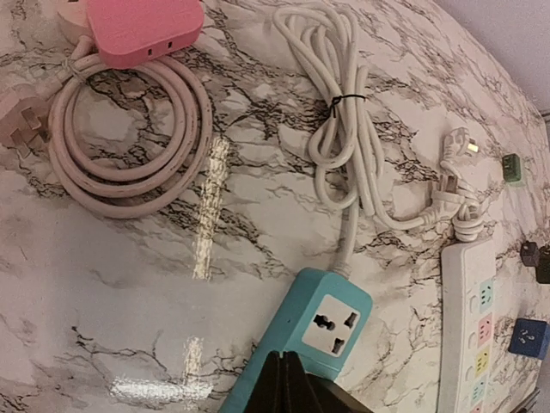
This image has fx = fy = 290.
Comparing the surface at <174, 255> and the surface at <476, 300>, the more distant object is the surface at <476, 300>.
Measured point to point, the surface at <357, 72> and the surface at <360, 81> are 0.4 inches apart.
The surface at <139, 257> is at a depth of 6.2 inches.
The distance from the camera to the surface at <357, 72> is 7.6 inches.
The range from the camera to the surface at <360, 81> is 7.5 inches.
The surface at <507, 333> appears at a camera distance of 13.3 inches.
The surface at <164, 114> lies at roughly 6.7 inches from the camera.
